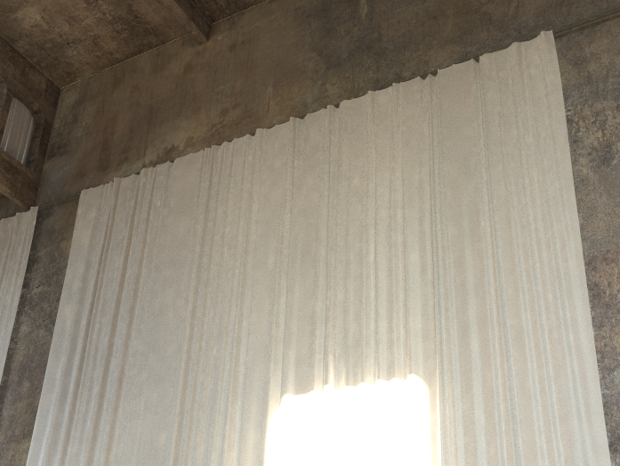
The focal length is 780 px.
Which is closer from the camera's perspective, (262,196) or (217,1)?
(262,196)

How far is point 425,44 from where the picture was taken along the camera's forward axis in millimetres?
11120

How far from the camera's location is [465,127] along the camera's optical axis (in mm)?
9838

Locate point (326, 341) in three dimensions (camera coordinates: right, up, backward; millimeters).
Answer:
(189, -1277, -9136)

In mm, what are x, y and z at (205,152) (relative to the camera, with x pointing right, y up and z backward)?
(-1561, 1182, -11997)

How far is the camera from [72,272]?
12.2 meters

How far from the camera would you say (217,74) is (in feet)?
43.1

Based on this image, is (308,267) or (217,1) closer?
(308,267)

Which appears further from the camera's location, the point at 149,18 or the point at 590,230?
the point at 149,18

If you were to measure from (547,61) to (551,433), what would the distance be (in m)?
4.62

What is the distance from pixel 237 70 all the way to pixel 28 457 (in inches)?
264

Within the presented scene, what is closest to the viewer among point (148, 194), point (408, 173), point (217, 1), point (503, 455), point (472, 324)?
point (503, 455)

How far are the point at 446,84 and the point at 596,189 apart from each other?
2.59 meters

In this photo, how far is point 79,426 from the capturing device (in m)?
10.5

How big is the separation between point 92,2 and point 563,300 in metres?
9.49

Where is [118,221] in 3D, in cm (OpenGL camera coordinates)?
(-297, 17, -1227)

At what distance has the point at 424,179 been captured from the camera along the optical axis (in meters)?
9.72

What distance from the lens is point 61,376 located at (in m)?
11.1

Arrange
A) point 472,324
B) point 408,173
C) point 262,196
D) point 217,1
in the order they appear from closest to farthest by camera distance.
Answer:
point 472,324
point 408,173
point 262,196
point 217,1

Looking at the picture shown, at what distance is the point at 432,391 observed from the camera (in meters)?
8.24

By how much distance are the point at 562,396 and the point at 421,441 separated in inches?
59.5

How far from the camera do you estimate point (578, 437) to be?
7.22 meters

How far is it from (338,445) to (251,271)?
291cm
